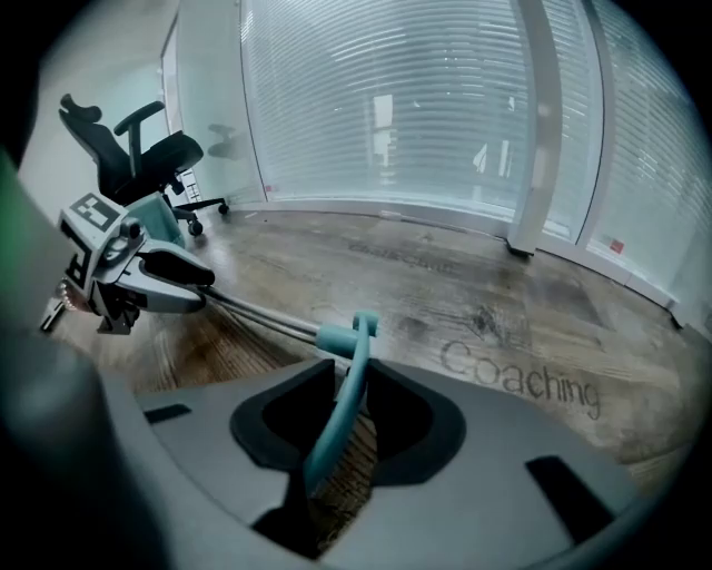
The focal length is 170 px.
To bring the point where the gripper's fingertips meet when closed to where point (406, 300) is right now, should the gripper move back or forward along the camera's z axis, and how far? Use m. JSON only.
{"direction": "forward", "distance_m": 0.097}

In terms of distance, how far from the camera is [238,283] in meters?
0.263

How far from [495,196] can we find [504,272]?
0.741ft

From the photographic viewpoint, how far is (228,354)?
15.8 cm

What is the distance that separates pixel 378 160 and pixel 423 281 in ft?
1.266

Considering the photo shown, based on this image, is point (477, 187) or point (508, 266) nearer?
point (508, 266)

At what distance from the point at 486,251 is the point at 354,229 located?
0.292m

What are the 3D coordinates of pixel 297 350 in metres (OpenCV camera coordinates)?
(-0.060, 0.070, 0.163)

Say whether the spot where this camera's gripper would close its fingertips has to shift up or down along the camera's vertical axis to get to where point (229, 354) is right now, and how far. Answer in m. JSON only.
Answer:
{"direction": "down", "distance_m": 0.030}

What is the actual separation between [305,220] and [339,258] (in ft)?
0.920

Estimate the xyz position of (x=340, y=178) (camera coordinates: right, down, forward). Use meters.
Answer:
(-0.046, -0.340, 0.497)

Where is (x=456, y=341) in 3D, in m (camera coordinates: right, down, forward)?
(0.105, 0.060, 0.153)

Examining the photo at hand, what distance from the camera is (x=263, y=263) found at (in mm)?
309

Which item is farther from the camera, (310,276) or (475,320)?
(310,276)

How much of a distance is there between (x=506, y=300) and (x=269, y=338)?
30.7 cm

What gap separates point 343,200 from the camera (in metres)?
0.505

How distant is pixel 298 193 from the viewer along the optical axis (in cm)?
61.2

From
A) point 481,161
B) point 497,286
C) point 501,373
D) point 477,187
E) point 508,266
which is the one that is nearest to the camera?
point 501,373

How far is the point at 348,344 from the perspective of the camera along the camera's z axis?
115mm

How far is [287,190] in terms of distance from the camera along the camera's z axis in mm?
632

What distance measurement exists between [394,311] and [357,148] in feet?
1.573

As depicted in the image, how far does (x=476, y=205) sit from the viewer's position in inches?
13.56

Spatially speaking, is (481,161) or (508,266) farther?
(481,161)

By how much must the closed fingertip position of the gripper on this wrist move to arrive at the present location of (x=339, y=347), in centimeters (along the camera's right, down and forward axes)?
(-0.4, -0.6, 0.8)

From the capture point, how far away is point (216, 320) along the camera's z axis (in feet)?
0.655

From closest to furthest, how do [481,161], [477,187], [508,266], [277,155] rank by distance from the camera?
1. [508,266]
2. [481,161]
3. [477,187]
4. [277,155]

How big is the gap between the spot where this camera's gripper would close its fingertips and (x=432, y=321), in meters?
0.116
